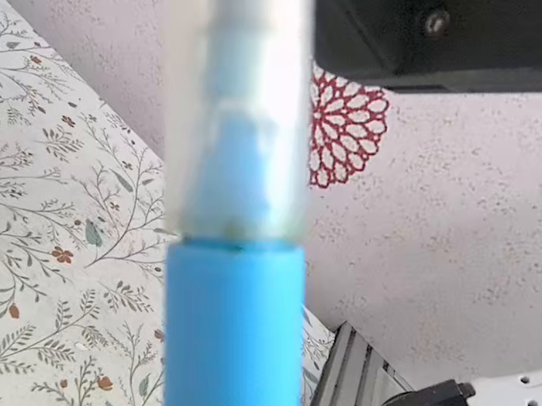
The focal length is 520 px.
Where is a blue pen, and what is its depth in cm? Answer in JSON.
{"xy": [235, 304], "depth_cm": 5.3}
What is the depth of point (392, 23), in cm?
11.9
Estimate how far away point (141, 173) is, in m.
0.612
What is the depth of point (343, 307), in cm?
70.3
